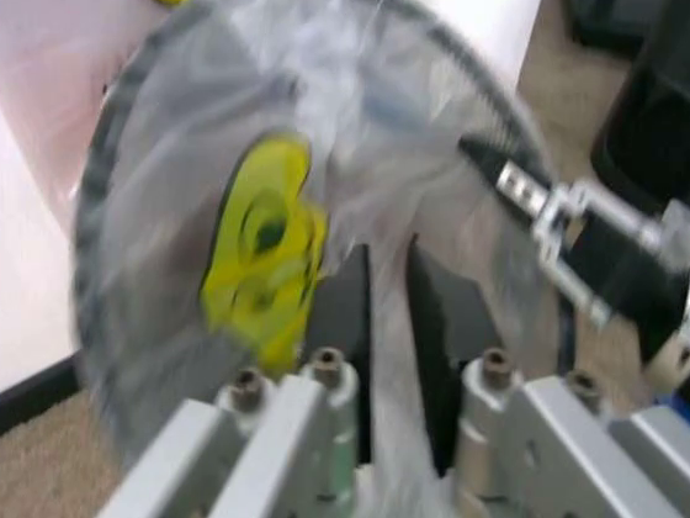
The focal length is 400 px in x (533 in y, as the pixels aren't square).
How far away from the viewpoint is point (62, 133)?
31.0cm

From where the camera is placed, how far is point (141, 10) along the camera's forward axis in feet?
1.05

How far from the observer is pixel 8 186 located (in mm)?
366

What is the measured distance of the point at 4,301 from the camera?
0.42m

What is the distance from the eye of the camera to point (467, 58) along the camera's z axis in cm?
24.2

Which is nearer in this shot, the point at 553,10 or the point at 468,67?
the point at 468,67

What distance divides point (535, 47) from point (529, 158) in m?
0.92

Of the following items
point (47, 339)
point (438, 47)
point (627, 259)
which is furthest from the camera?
point (47, 339)

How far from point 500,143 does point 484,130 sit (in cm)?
1.2

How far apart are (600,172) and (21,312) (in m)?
0.89

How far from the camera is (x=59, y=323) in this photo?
1.522ft

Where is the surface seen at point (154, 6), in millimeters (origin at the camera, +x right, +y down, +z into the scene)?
(-153, -152, 328)

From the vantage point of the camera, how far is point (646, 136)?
642 mm

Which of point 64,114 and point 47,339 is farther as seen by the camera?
point 47,339

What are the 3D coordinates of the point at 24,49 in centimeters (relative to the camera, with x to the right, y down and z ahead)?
(-21.1, -10.3, 26.9)

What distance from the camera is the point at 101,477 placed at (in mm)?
474

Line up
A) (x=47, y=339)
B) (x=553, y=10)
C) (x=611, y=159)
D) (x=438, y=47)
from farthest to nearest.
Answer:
(x=553, y=10) → (x=611, y=159) → (x=47, y=339) → (x=438, y=47)

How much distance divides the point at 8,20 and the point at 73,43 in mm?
39

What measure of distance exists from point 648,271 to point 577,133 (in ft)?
2.53

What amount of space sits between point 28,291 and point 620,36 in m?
1.17

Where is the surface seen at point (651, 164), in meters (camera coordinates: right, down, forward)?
(0.503, -0.116, 0.643)

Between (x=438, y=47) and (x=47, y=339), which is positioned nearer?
(x=438, y=47)

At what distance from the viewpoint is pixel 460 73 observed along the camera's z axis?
0.24 meters
